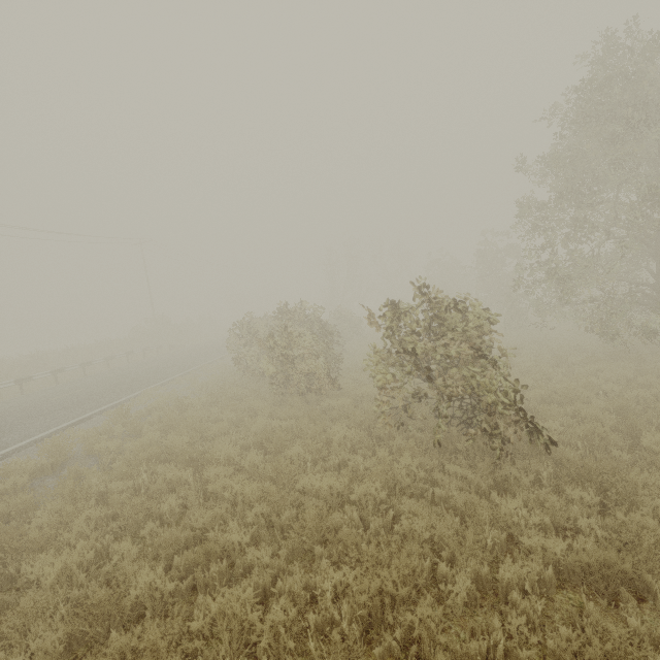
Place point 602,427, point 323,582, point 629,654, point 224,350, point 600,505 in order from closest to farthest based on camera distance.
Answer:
point 629,654 → point 323,582 → point 600,505 → point 602,427 → point 224,350

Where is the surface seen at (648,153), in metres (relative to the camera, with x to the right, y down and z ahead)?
(11.68, -6.49, 12.12)

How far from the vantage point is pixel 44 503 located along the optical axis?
631 centimetres

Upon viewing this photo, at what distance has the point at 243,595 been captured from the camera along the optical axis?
11.4ft

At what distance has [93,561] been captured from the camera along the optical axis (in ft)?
16.7

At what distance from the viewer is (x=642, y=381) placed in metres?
9.47

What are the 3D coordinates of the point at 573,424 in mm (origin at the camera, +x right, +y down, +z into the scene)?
(5601, 2167, 7578)

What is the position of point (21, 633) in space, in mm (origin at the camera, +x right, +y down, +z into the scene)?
(-3513, 3455, 3754)

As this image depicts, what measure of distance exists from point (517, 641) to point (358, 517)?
233 centimetres

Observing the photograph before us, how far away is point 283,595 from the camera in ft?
12.9

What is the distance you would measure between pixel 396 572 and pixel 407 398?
537cm

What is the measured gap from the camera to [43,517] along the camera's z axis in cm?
577

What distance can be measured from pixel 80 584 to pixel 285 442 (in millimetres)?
4077

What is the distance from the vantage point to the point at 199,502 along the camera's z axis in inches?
257

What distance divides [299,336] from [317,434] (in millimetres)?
4506

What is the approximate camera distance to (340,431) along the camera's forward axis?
762 cm

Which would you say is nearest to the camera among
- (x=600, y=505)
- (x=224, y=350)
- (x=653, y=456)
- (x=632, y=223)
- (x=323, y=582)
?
(x=323, y=582)

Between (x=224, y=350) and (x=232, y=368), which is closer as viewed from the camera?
(x=232, y=368)

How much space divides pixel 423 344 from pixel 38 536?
7054 mm

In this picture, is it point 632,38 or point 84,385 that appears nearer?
point 632,38

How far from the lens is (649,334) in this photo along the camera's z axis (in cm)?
1138

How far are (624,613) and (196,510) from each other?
19.9 ft

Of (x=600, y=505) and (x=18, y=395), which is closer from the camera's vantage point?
(x=600, y=505)
